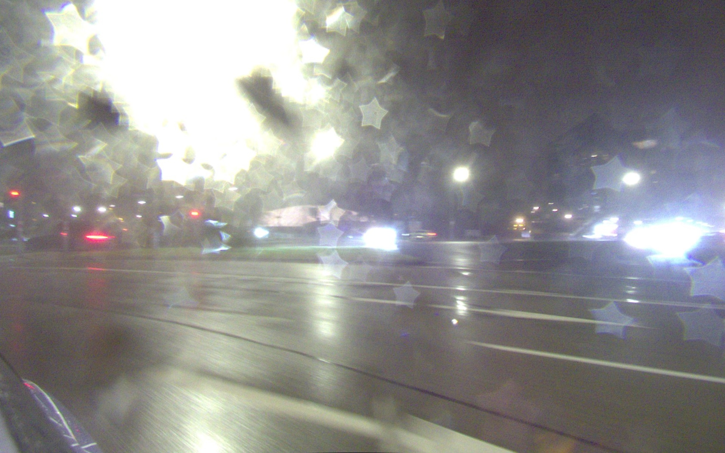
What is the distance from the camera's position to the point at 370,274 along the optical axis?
36.8ft

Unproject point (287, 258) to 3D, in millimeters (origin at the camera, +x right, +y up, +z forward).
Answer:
(-2819, -1291, 15224)

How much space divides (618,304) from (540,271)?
4.73 meters

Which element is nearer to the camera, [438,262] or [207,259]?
[438,262]

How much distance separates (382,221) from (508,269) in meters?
58.5

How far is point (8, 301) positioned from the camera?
24.8ft

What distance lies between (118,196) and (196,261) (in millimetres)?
7284

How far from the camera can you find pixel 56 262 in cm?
1485

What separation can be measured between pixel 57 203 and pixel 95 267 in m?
10.2

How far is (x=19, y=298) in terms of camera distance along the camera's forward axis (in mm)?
8068

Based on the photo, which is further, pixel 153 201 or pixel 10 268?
pixel 153 201

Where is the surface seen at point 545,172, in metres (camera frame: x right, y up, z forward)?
(31.31, 8.52, 62.41)

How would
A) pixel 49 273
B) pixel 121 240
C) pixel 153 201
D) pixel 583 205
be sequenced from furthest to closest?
pixel 583 205 > pixel 121 240 > pixel 153 201 > pixel 49 273

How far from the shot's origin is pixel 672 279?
973 centimetres

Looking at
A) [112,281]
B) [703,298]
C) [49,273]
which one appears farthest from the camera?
[49,273]

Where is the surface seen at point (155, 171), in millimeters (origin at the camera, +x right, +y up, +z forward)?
(-10356, 2696, 19351)

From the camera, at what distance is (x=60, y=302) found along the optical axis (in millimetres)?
7541

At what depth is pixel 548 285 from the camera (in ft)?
29.6

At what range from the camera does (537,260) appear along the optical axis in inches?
604

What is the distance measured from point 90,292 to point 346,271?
6738 millimetres

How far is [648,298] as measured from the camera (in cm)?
745

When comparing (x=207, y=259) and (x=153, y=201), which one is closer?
(x=207, y=259)

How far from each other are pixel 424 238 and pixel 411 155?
43006mm
